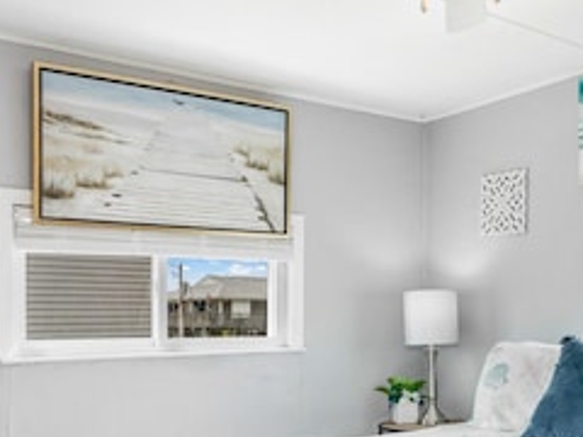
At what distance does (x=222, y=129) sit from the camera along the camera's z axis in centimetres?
383

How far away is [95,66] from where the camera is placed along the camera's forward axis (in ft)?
11.9

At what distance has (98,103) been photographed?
3.54 m

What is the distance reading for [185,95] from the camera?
3.76 meters

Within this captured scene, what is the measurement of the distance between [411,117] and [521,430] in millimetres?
2026

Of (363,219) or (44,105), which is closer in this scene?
(44,105)

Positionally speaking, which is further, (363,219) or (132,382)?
(363,219)

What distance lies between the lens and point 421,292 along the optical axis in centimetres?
394

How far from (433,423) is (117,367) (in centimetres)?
155

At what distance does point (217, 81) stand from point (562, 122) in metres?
1.65

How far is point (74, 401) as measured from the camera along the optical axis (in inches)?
133

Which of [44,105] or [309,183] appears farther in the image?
[309,183]

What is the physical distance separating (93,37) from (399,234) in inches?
73.4

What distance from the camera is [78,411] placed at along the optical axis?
11.1ft

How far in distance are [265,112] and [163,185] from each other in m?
0.65

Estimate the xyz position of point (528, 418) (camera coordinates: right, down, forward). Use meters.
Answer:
(0.97, 0.82, 3.05)

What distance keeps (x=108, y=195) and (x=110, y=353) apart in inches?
27.1

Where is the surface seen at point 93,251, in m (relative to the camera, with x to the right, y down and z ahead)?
(-0.84, 0.16, 3.53)

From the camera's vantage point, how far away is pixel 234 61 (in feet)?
11.9

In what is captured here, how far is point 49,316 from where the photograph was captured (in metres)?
3.45

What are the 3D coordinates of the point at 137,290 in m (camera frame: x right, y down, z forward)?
(-0.69, 0.34, 3.65)
